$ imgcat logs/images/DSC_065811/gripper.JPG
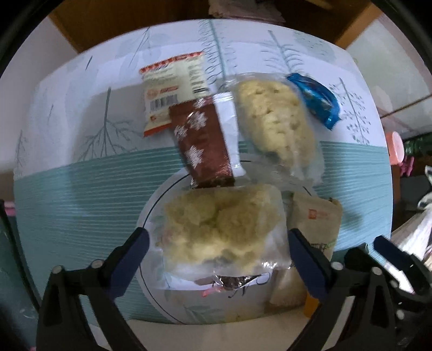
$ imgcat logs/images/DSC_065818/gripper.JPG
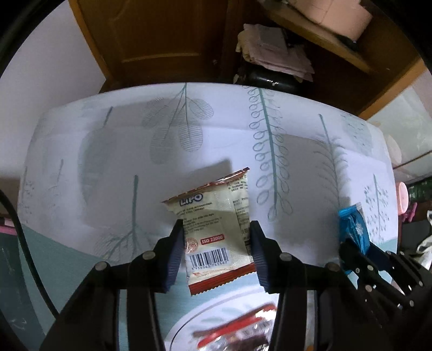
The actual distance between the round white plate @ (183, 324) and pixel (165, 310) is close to two centimetres.
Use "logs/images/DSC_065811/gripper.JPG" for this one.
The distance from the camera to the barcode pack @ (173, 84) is thirteen centimetres.
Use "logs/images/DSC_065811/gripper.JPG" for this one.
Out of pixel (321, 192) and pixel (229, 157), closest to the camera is pixel (229, 157).
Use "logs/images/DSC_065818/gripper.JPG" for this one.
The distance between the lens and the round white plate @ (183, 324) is eleven centimetres.
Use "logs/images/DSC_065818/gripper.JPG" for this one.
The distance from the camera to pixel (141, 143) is fifteen centimetres.
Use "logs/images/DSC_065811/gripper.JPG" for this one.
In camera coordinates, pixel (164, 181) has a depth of fourteen centimetres.
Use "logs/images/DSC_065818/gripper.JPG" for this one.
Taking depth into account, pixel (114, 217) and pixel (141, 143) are eight centimetres apart.
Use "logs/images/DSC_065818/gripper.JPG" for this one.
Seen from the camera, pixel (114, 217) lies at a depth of thirteen centimetres.
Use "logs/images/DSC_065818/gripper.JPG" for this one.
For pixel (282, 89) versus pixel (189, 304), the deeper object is pixel (282, 89).
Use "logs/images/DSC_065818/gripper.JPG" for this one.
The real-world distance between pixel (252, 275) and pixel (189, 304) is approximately six centimetres.
